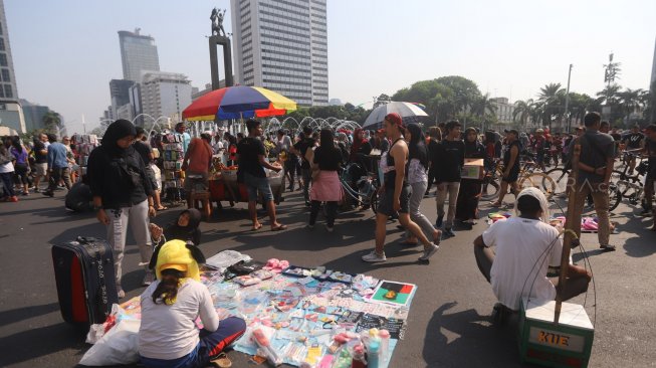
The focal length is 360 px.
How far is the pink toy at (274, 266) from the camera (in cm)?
482.8
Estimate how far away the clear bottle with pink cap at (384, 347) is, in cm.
269.7
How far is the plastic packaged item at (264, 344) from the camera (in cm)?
296.3
